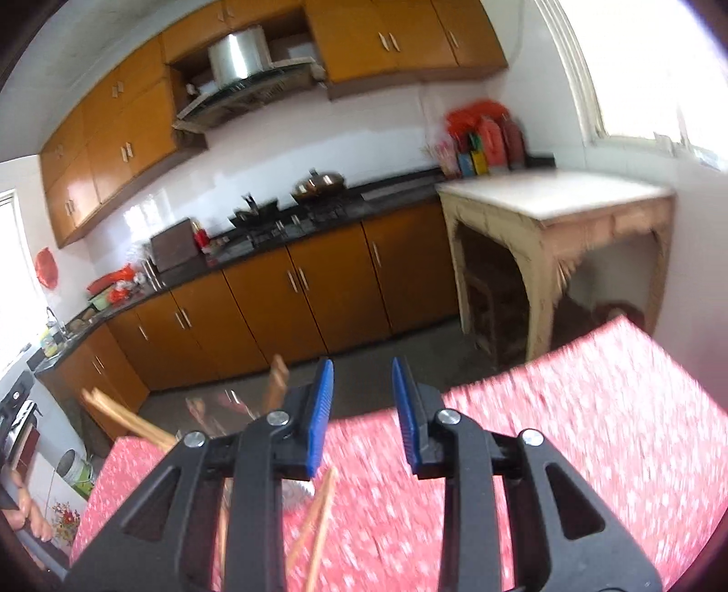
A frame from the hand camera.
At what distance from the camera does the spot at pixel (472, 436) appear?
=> 6.8 cm.
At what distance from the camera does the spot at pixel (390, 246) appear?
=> 129.4 cm.
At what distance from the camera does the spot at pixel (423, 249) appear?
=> 131.4 cm.
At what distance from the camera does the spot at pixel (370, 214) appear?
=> 122.2 cm.
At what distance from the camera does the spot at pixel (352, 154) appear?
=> 158.5 cm.
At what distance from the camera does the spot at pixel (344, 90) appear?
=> 126.9 cm.
